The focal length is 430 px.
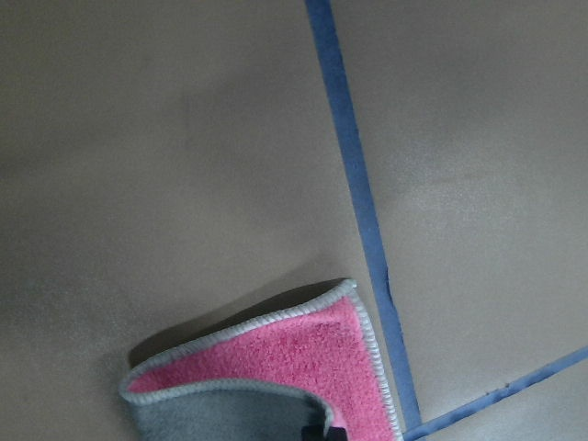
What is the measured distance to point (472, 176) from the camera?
0.215 m

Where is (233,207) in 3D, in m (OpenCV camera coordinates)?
(-0.027, -0.007, 0.188)

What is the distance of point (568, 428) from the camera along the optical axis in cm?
29.1

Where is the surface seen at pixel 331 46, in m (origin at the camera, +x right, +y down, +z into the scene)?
(0.015, -0.074, 0.180)

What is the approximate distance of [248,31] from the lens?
170mm

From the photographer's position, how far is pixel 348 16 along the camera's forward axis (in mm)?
178

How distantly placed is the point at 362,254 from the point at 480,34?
11.5 cm

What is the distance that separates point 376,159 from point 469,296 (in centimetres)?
9.8

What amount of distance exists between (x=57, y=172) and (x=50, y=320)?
2.53 inches

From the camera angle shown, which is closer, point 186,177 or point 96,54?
point 96,54

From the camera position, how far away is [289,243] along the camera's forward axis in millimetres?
200

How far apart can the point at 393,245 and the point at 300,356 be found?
7.3 cm

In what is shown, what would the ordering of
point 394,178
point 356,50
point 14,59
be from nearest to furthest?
point 14,59 → point 356,50 → point 394,178

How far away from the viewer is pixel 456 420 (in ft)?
0.854

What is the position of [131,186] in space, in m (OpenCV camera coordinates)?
(-0.066, -0.015, 0.175)

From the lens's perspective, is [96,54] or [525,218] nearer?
[96,54]

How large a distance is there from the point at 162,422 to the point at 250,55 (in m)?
0.160

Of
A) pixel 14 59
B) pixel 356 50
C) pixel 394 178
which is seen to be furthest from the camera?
pixel 394 178

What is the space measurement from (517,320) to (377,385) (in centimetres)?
9.3

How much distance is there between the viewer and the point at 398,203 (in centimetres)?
20.9

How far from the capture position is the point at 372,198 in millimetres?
204

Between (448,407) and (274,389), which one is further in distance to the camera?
(448,407)

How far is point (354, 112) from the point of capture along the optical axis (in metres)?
0.190
